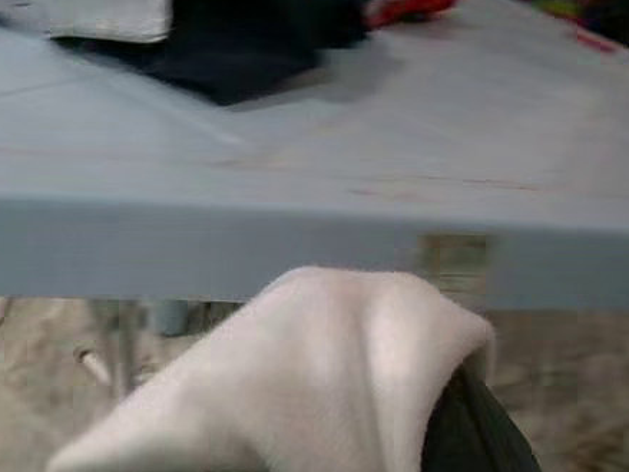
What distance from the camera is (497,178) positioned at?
27.3 cm

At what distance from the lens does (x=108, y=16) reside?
30.5 cm

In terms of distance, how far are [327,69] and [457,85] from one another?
9.2 centimetres

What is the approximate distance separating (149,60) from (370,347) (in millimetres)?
283

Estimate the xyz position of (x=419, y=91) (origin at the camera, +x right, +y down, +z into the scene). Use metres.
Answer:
(0.067, -0.093, 0.378)

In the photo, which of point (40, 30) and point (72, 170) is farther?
point (40, 30)

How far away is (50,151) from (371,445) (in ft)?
0.68

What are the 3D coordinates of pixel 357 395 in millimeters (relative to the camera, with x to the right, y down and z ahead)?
(5, 18, 63)

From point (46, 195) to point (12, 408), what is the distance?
966mm

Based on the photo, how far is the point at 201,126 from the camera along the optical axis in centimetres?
27.0

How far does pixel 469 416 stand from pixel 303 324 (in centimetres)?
2.2

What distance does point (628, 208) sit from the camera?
0.873ft

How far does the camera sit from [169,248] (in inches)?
8.21

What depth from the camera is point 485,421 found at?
0.210ft

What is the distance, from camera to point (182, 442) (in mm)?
62

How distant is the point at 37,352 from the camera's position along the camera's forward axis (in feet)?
3.65

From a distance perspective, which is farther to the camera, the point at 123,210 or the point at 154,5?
the point at 154,5

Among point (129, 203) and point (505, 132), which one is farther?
point (505, 132)

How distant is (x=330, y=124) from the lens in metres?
0.30

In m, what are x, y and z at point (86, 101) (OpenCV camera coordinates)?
(-0.108, -0.064, 0.275)
